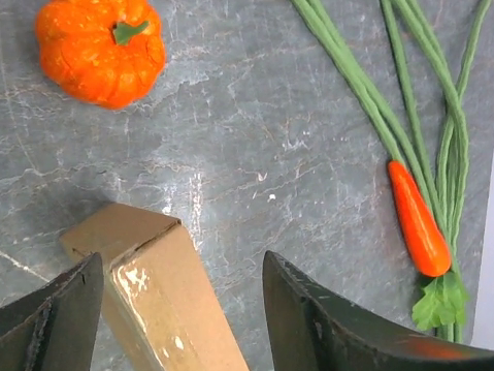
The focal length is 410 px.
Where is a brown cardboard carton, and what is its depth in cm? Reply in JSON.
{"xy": [162, 311], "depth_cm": 22.7}
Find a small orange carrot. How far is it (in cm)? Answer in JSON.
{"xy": [427, 247], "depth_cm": 50.7}
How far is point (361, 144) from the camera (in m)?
0.458
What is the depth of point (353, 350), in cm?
6.9
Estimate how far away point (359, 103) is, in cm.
44.8
